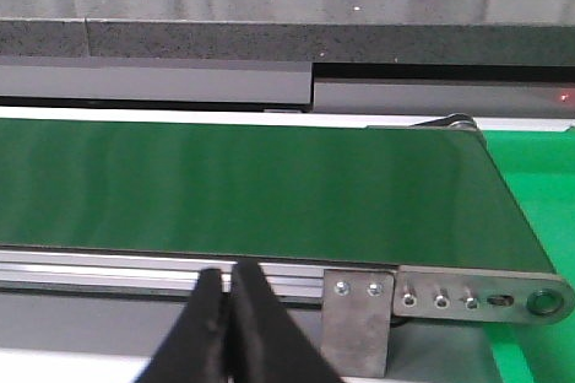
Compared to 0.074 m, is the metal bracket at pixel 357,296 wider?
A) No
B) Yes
A) No

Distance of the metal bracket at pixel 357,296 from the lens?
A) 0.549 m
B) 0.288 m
B) 0.288 m

